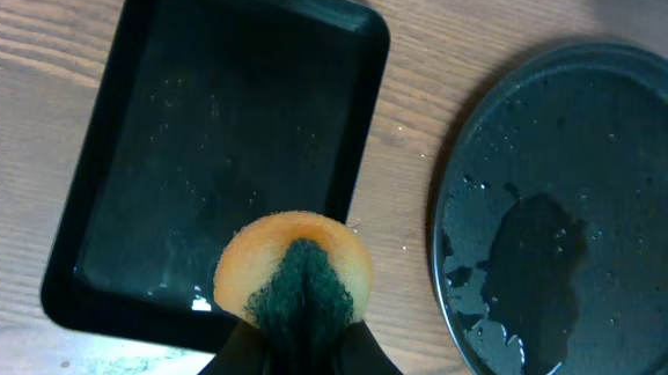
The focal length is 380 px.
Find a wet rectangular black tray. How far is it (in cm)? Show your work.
Pixel: (224, 144)
Opposite edges: (89, 126), (348, 202)
Size in pixels = √((348 - 89)² + (202 - 126)²) = 270 px
True size ≈ 19.3 cm
Depth = focal length × true size / size in pixels = 380 × 19.3 / 270 = 27.2 cm
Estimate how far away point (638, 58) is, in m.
0.36
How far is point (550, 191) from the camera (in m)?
0.35
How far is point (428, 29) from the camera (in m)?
0.34
